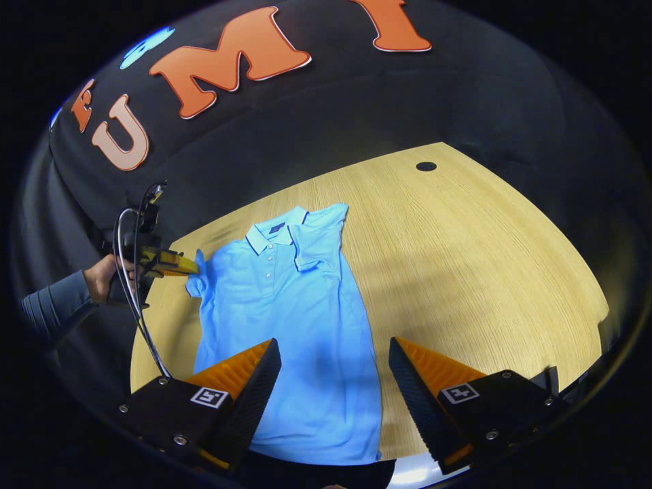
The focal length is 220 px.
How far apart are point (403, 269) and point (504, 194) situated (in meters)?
0.30

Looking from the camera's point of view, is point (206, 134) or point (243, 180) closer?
point (206, 134)

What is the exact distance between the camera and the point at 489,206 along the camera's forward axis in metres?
0.32

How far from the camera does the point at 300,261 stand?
36.5 cm

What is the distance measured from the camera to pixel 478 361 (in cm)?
17.1

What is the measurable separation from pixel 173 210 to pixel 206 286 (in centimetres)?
41.5

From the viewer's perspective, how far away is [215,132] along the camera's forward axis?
1.413 ft

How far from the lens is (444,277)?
27.1 centimetres

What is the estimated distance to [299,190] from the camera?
0.61 m

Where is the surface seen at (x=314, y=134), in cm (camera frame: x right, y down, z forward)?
(-3.1, -32.1, 49.2)

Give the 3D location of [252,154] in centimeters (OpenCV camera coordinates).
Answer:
(-19.8, -27.6, 51.7)

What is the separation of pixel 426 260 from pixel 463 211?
144 millimetres

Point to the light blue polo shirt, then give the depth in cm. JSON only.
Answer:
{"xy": [286, 326], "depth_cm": 30.0}

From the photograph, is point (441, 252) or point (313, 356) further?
point (441, 252)

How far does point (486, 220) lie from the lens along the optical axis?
1.002 feet

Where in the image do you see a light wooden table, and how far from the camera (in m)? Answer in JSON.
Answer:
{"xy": [490, 272], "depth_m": 0.243}

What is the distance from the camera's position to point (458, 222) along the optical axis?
32.7 centimetres

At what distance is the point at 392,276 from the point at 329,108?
1.473 ft

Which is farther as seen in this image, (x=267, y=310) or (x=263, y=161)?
(x=263, y=161)
